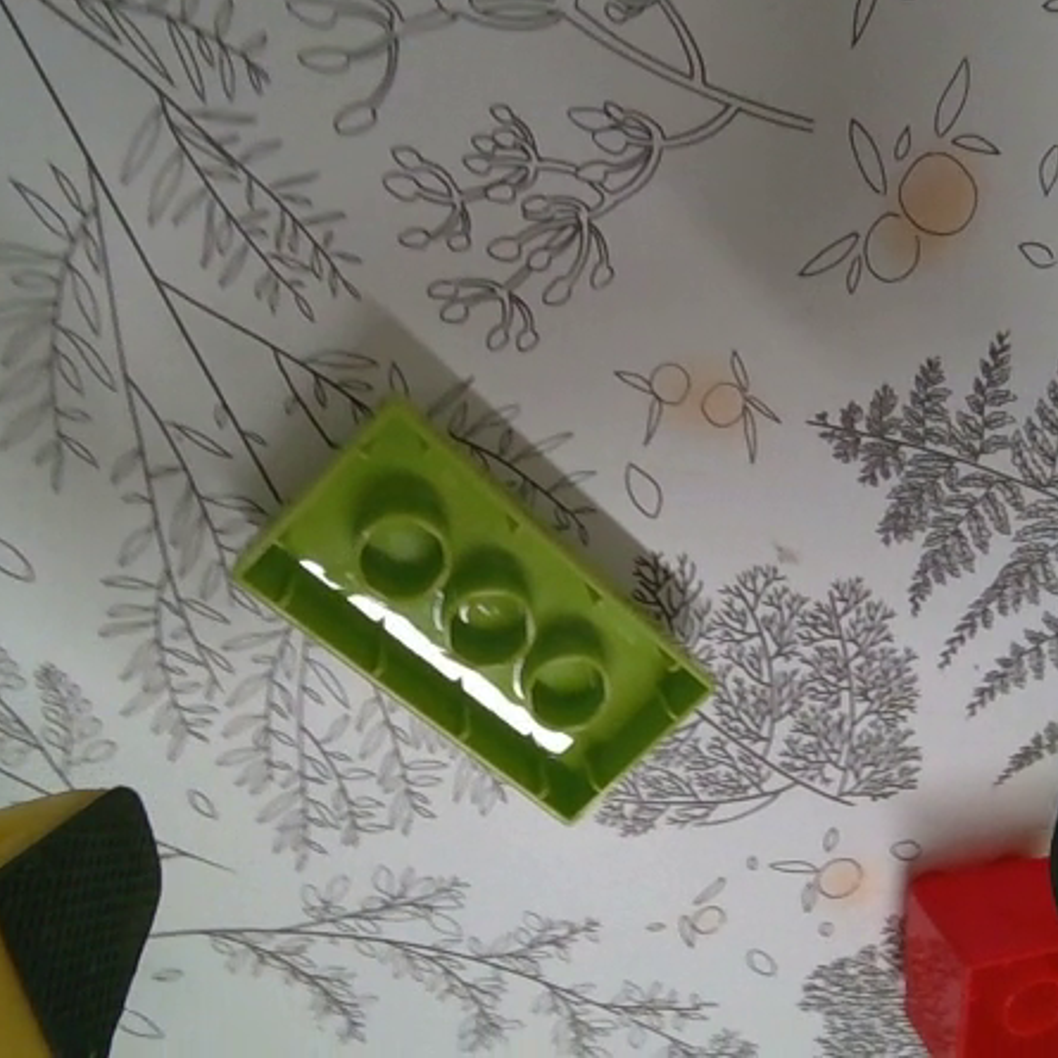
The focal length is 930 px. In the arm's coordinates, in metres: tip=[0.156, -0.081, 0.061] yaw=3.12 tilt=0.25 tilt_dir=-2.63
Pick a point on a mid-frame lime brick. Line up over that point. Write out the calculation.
Mid-frame lime brick: pixel (469, 607)
Spot straight below the gripper: (534, 638)
Gap right in the picture ≈ -0.009 m
Gap up in the picture ≈ 0.005 m
Picture right, in the arm's axes = (cos(yaw), sin(yaw)) = (cos(3.12), sin(3.12)) = (-1.000, 0.022)
Picture up, in the arm's axes = (-sin(yaw), cos(yaw)) = (-0.022, -1.000)
Move = gap right * picture right + gap up * picture up = -0.009 * (-1.000, 0.022) + 0.005 * (-0.022, -1.000) = (0.009, -0.005) m
New position = tip + move = (0.156, -0.081) + (0.009, -0.005) = (0.165, -0.086) m
Distance to move = sqrt(0.009^2 + (-0.005)^2) = 0.010 m
Lined up to begin with (within 0.02 m)? 0.010 < 0.02, so yes
